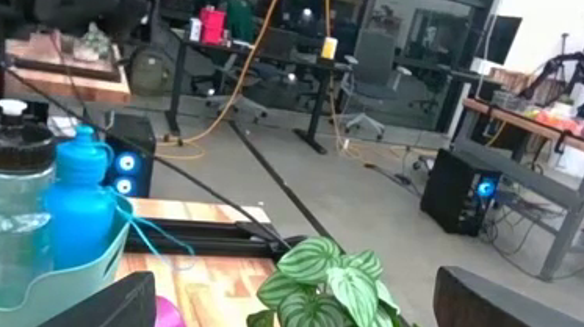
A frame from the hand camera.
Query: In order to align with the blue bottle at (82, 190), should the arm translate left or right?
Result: left
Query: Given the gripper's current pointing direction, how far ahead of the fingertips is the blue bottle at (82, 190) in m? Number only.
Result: 0.364
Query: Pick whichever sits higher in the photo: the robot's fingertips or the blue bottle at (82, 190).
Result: the blue bottle at (82, 190)
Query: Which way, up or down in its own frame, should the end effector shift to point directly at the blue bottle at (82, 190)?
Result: down
